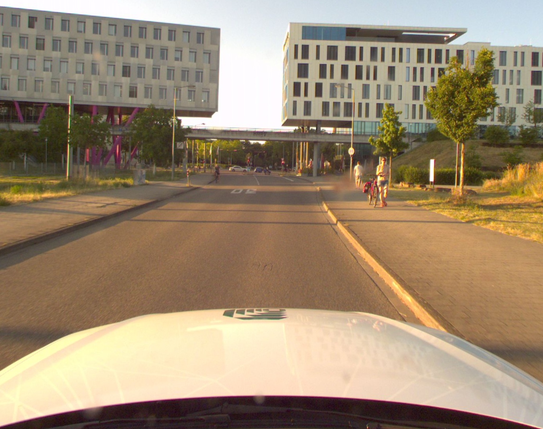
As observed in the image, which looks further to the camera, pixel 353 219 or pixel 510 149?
pixel 510 149

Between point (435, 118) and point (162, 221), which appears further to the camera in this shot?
point (435, 118)

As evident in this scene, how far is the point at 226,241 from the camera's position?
806 centimetres

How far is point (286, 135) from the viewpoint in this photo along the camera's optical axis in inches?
2307

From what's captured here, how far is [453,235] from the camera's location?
8496 millimetres

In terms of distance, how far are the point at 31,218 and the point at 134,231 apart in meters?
3.28

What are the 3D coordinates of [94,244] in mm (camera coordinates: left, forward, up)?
(3642, 7770, -602)

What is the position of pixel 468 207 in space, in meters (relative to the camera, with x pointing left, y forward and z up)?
(-6.68, 13.61, 0.30)

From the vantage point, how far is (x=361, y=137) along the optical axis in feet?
195

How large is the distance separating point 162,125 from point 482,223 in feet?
120

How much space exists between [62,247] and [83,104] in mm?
68193

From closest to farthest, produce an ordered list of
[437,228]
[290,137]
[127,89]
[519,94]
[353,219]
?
[437,228]
[353,219]
[290,137]
[127,89]
[519,94]

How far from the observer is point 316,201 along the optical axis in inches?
698

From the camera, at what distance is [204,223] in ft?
35.0

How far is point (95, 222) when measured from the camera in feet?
33.8

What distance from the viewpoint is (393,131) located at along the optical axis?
25.9 meters

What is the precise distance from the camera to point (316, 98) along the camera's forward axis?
69361 millimetres

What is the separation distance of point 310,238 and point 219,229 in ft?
8.08

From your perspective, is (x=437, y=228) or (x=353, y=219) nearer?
(x=437, y=228)

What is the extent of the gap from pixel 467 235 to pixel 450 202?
6505 mm

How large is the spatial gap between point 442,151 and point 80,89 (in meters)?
59.8

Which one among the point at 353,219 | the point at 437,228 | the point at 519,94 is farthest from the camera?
the point at 519,94

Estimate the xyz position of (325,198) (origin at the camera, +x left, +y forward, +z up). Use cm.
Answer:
(-245, 1801, 78)
